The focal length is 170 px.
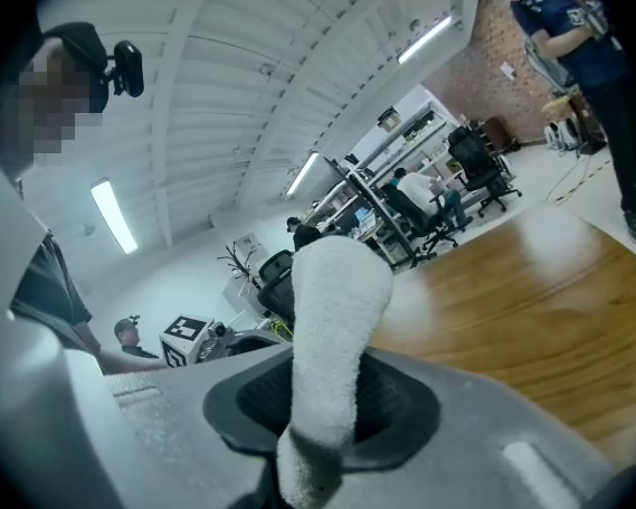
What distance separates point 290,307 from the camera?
1.187 meters

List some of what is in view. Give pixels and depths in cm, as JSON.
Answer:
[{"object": "cloth", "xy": [341, 308], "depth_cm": 7.4}]

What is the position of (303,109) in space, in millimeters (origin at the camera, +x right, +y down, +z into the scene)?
(-250, -2316, 2220)

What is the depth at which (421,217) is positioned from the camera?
5.673 feet

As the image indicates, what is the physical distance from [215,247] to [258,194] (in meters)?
1.560

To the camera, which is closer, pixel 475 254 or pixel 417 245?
pixel 475 254

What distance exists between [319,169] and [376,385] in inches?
181.71

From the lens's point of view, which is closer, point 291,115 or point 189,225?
point 291,115

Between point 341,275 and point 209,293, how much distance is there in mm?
3073

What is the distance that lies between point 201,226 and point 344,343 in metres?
3.750

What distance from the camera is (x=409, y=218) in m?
1.901

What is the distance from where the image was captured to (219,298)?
99.84 inches

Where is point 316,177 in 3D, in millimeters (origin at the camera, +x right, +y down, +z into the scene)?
(-40, -2082, 4334)

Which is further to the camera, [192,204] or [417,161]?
[417,161]

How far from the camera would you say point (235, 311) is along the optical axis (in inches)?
100.92

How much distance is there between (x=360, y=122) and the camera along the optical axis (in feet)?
10.058

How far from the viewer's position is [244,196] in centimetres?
307.1

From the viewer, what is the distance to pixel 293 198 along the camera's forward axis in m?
4.596
